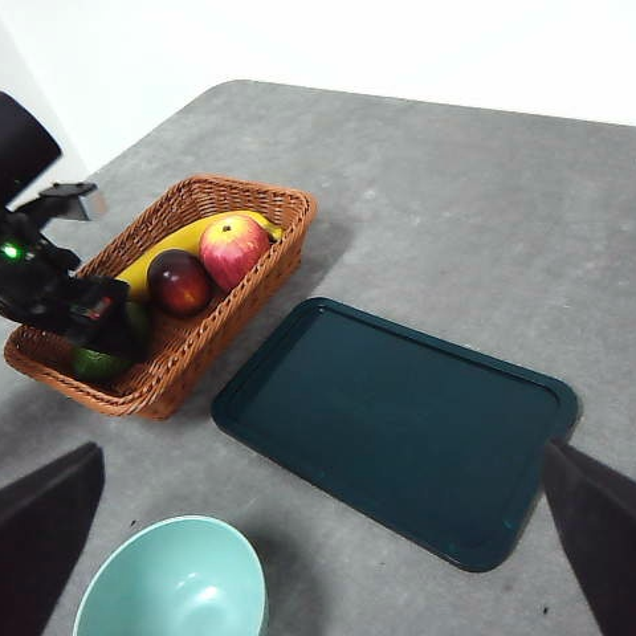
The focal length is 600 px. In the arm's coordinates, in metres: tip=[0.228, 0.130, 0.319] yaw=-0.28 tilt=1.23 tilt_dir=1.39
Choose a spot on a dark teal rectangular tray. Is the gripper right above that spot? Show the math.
Dark teal rectangular tray: at (398, 424)
Spot straight below the gripper: below the image
Error right in the image ≈ -0.012 m
Error up in the image ≈ 0.225 m
Image right, in the arm's axes = (cos(yaw), sin(yaw)) = (cos(-0.28), sin(-0.28)) = (0.961, -0.276)
Image up, in the arm's axes = (-sin(yaw), cos(yaw)) = (0.276, 0.961)
Move = error right * image right + error up * image up = -0.012 * (0.961, -0.276) + 0.225 * (0.276, 0.961) = (0.051, 0.220) m
New position = tip + move = (0.228, 0.130) + (0.051, 0.220) = (0.279, 0.350) m
Length of the move = sqrt(0.051^2 + 0.220^2) = 0.226 m
Lined up (within 0.02 m)? 0.226 >= 0.02, so no
